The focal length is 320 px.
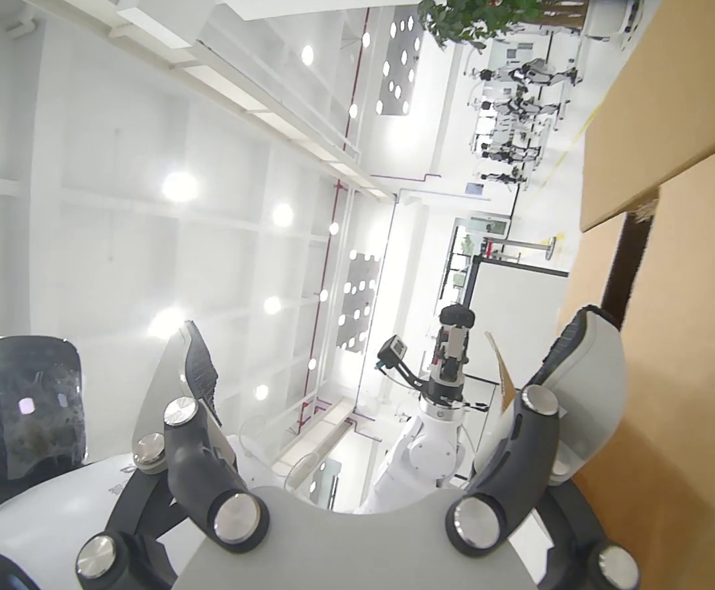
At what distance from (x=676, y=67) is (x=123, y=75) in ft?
20.132

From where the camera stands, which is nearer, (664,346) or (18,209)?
(664,346)

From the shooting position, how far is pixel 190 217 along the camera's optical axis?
533.7cm

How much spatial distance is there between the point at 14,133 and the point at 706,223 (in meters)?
5.866

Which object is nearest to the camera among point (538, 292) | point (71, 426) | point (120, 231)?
point (71, 426)

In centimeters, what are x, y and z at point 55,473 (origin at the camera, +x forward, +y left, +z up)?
(42.3, 41.5, -24.6)

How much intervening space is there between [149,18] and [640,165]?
5.403 m

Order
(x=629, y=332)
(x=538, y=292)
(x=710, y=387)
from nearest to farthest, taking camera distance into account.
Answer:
(x=710, y=387), (x=629, y=332), (x=538, y=292)

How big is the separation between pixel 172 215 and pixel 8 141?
2.082 meters

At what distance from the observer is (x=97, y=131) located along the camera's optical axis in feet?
13.630

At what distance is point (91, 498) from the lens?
37.3cm

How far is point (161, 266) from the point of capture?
16.811 feet

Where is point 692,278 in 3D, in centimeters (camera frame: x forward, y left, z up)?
(15.5, -17.0, 0.8)

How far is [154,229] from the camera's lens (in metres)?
4.963

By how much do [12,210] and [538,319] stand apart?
5.502m

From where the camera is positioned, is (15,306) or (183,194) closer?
(15,306)

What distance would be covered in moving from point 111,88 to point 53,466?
571.5 cm

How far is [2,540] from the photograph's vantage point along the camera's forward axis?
31.1 cm

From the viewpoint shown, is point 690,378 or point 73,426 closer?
point 690,378

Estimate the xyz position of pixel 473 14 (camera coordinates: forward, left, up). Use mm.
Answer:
(2750, -1041, 2523)

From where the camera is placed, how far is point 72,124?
3.912 meters

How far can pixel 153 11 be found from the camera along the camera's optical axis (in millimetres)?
3565

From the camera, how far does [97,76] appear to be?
13.231 ft
